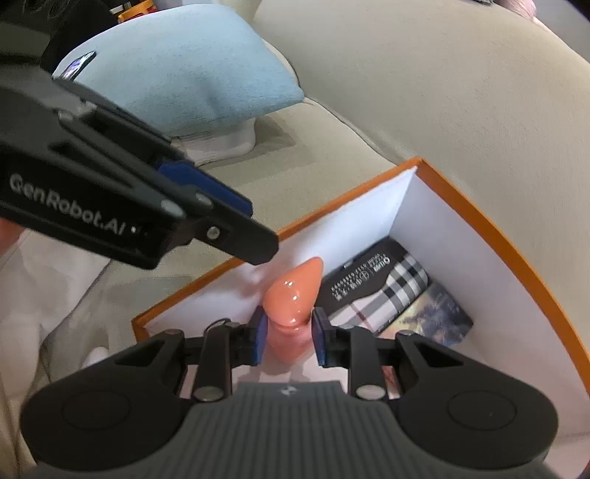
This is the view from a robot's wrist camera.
> Kindly provide the distance between the surface at 186,461 and the surface at 212,352. Roughly is fine.
43 millimeters.
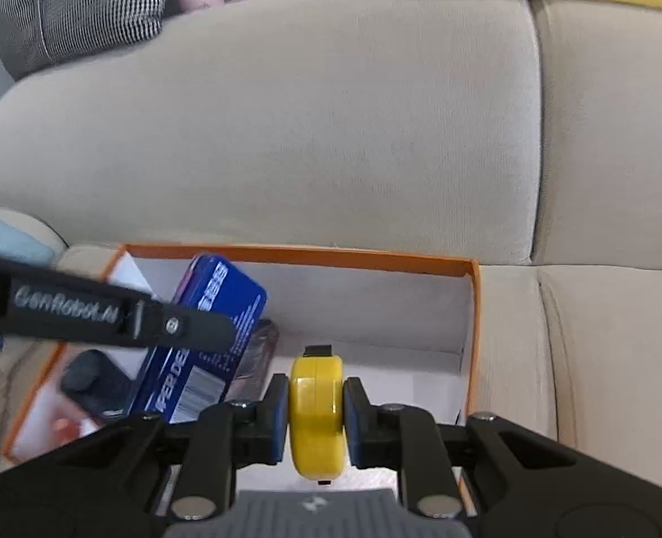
> Kindly provide the distance between the surface at 174,94 and the surface at 57,507. Roughly is fine.
478 millimeters.
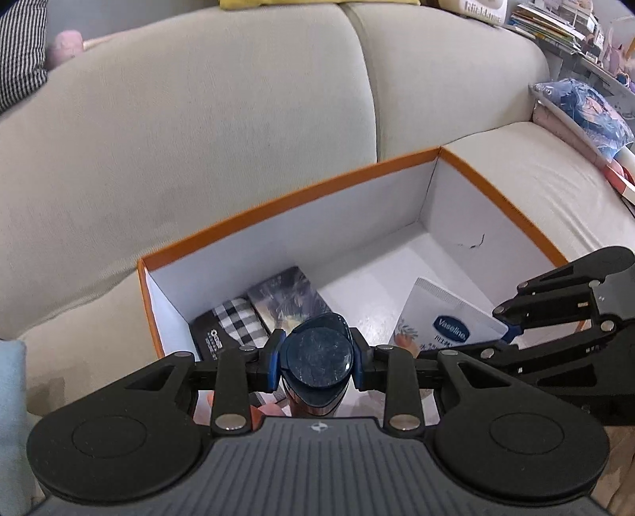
> Kindly provide the distance between the surface at 103,183 and the surface at 485,228. Roughly is fine.
397 millimeters.
